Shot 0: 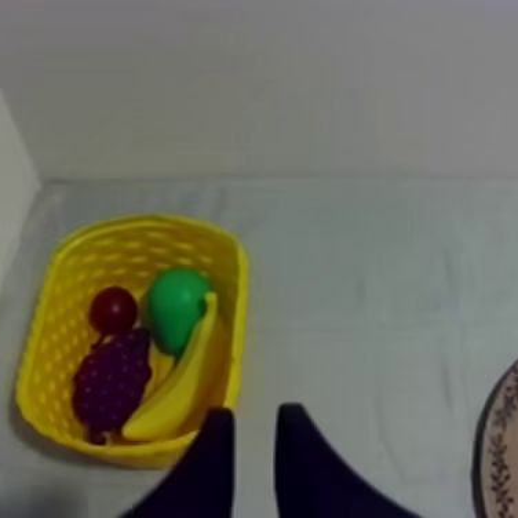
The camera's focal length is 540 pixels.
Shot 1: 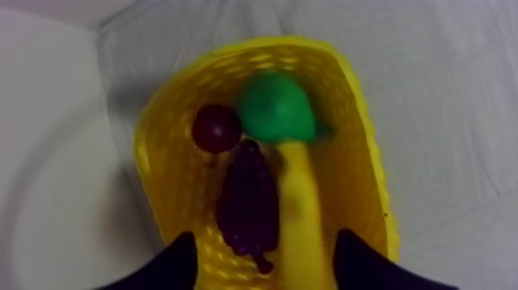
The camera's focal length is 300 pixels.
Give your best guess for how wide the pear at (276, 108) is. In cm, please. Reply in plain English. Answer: From the image, the width of the pear at (276, 108) is estimated at 6.7 cm.
